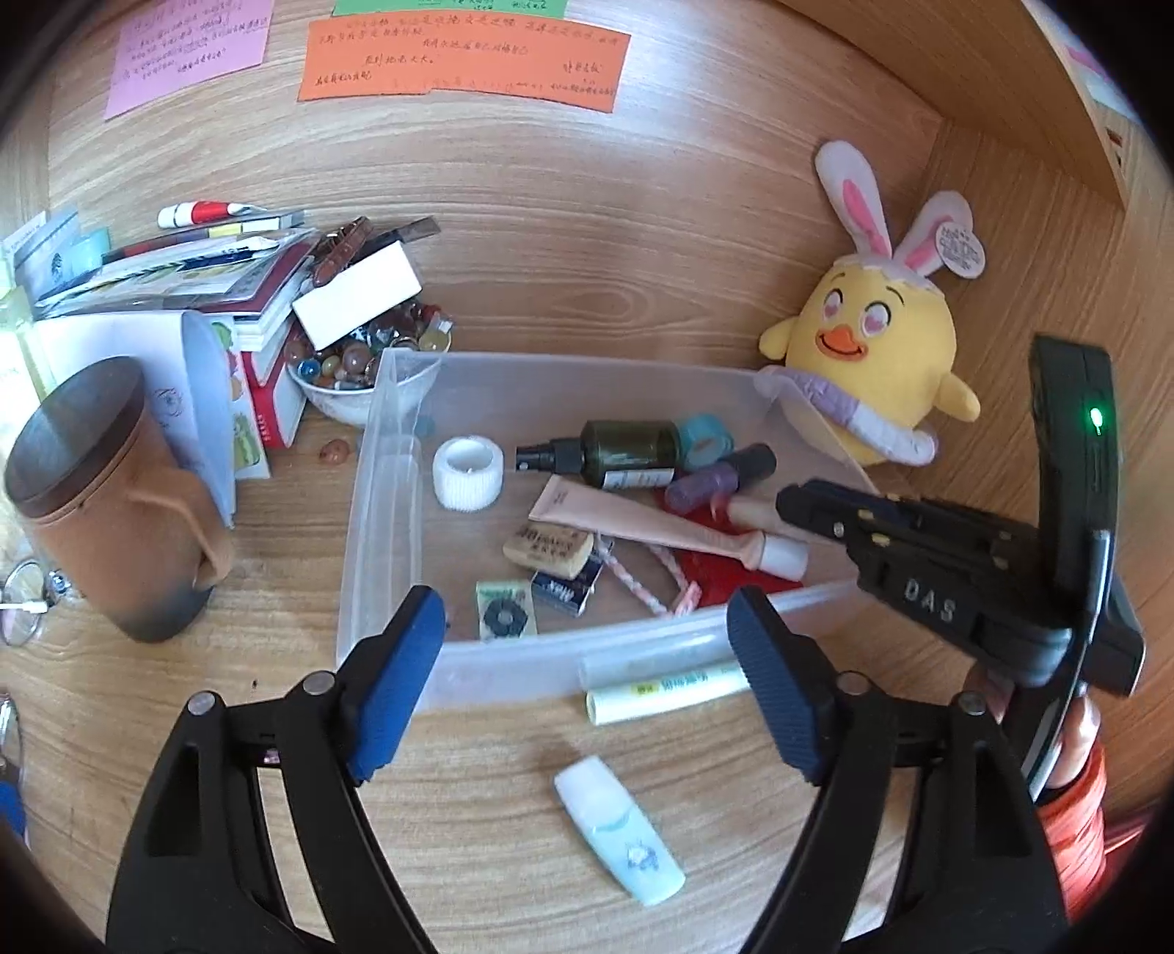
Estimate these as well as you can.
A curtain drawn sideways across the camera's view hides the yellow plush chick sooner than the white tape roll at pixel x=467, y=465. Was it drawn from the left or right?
Right
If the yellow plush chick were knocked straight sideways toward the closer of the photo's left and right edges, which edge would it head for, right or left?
Right
